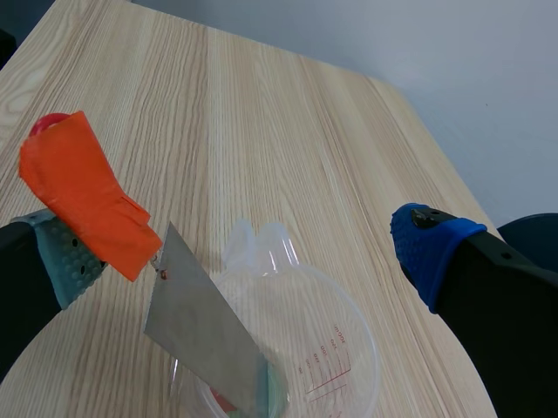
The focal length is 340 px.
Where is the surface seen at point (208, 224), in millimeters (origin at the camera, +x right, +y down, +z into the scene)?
(-66, 15, 297)

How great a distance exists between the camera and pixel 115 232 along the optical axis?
0.084 m

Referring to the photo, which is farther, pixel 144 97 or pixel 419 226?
pixel 144 97

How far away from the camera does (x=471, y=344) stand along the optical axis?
83 mm

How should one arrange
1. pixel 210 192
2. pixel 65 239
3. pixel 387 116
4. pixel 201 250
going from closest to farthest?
pixel 65 239, pixel 201 250, pixel 210 192, pixel 387 116

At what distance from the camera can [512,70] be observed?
59.3 cm

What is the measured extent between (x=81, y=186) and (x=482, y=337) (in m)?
0.100

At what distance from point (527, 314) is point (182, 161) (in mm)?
316

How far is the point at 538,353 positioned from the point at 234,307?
215 mm

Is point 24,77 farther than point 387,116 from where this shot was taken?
No

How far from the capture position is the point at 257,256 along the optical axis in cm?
20.1

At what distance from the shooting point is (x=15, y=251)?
0.252 ft

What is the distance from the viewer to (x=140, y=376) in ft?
0.668

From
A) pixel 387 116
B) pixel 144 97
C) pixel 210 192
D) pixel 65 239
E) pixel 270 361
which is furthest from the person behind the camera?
pixel 387 116

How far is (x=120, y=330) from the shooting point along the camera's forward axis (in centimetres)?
21.7

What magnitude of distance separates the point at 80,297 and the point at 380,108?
0.530 metres

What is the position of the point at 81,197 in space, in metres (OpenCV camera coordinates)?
(-0.047, -0.002, 0.079)

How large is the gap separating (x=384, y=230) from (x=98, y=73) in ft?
1.205

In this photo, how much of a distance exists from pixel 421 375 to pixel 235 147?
28.3cm

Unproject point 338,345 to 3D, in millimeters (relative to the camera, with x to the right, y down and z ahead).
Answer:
(31, 79, 194)

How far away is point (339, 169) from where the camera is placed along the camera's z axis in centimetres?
42.5

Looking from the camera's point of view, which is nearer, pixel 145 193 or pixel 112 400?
pixel 112 400

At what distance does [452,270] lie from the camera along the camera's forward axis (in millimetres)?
88
